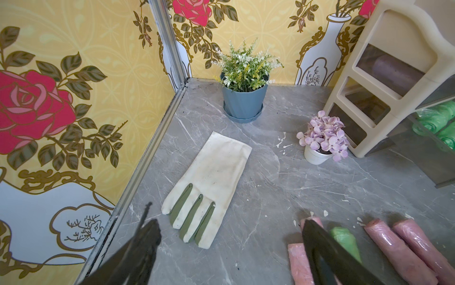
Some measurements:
Q: What's the minimum gripper opening that fits around the white-and-green glove? (Unit: cm) No need to be exact. Digits only.
A: 13
